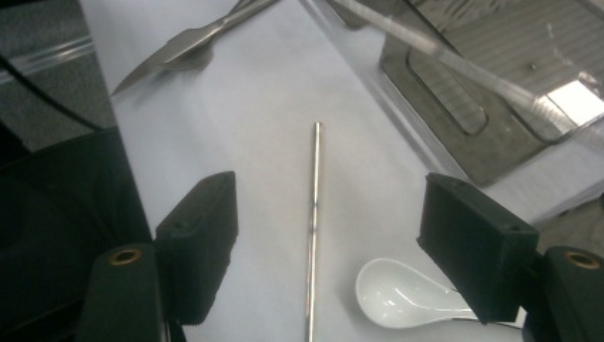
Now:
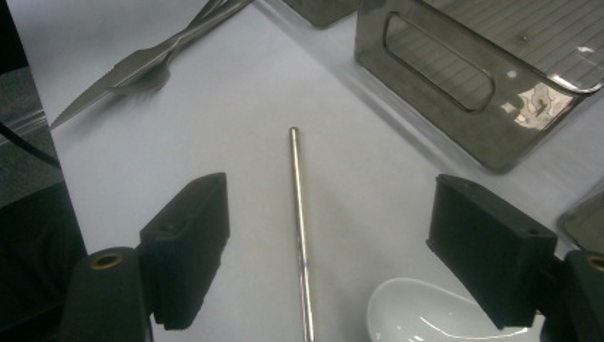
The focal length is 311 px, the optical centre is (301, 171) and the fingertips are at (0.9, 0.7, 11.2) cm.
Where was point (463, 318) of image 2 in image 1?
[427, 293]
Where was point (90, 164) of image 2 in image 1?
[142, 131]
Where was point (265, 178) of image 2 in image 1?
[289, 163]
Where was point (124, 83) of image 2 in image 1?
[174, 60]
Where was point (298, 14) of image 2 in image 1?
[334, 11]
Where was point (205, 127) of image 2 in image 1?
[242, 110]
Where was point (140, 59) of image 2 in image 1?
[189, 38]
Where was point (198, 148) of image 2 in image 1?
[234, 129]
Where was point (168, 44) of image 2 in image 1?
[215, 26]
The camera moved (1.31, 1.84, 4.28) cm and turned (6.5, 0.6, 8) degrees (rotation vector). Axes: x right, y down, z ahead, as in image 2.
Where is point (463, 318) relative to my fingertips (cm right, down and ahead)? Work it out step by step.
In image 1: (427, 293)
Lens distortion: small, but the point shifts too little to triangulate reliably
Estimated depth ≈ 16.2 cm
Right of the camera ≈ 8.5 cm
Down from the camera ≈ 7.8 cm
Offset = (right, down, depth) - fingertips = (8.5, 7.8, 16.2) - (0.9, 0.7, 11.2) = (7.6, 7.1, 5.0) cm
If I closed now, would that point be between the fingertips? no
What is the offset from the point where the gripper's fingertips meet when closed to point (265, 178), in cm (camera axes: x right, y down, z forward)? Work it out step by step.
In image 1: (289, 163)
Lens distortion: small
Without the rotation = (289, 163) rotated by (-6.5, -0.6, -8) degrees = (287, 200)
Shift in x = 287 - 265 = 22 px
Pixels from centre = 287 - 301 = -14 px
Depth = (focal length × move right - pixels from centre × move ahead) / shift = (311 × 1.31 - (-14) × 4.28) / 22 = (407.41 - (-59.92)) / 22 = 467.33 / 22 = 21.2 cm
Right of the camera = (x - centre x) × depth / focal length = (265 - 301) × 21.2 / 311 = -2.5 cm
Down from the camera = (y - centre y) × depth / focal length = (178 - 171) × 21.2 / 311 = 0.5 cm
Offset = (right, down, depth) - fingertips = (-2.5, 0.5, 21.2) - (0.9, 0.7, 11.2) = (-3.4, -0.2, 10.0) cm
If I closed now, would that point be between the fingertips? no
